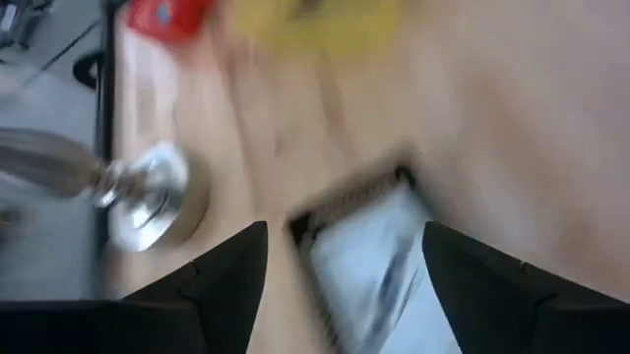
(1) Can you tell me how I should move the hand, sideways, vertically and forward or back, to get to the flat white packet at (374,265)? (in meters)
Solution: 0.029m to the right, 0.078m down and 0.094m forward.
